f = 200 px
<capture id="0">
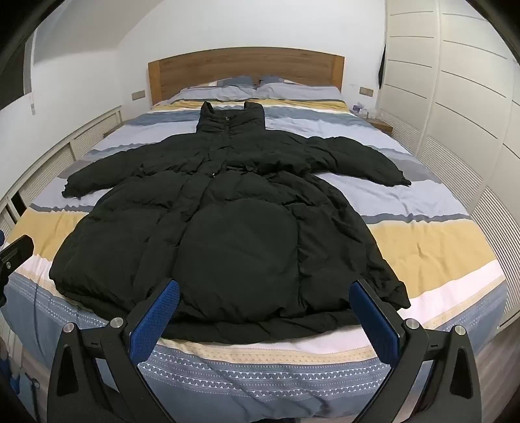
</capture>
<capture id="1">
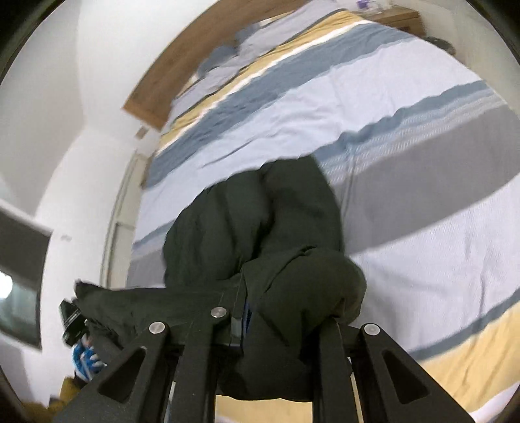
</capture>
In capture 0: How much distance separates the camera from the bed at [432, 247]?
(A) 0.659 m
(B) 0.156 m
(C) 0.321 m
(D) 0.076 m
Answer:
C
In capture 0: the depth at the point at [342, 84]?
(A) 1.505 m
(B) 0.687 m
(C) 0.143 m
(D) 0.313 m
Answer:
A
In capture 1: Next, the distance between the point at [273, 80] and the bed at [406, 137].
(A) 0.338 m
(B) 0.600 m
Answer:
B
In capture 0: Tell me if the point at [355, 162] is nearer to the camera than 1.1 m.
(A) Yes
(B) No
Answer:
A
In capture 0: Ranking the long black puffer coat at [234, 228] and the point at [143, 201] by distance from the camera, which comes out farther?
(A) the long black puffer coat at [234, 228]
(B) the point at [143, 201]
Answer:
B
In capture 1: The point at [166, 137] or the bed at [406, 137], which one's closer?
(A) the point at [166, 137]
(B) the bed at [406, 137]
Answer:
B
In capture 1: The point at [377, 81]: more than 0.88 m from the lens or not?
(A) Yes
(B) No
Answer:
B
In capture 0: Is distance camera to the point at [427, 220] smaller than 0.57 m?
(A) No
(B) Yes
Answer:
B
